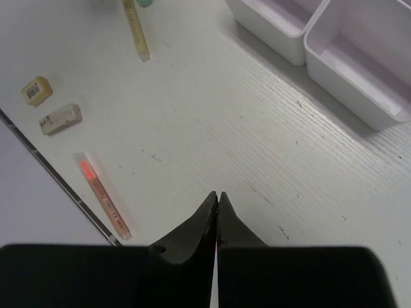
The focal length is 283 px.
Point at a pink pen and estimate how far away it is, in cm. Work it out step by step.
Position in the image: (101, 191)
Edges: (77, 152), (127, 239)
Size in pixels = sqrt((127 - 77)^2 + (239 - 152)^2) = 100 px
Real size ≈ 12.4 cm
Depth = focal length * real size / size in pixels = 283 * 12.4 / 100 = 35.1 cm
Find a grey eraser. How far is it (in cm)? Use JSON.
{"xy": [59, 118], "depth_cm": 33.8}
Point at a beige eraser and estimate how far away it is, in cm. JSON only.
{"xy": [35, 90], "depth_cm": 34.6}
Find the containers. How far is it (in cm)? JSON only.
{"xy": [345, 48], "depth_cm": 25.5}
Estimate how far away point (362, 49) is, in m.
0.251
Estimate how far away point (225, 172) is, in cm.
29.2
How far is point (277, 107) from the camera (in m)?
0.277
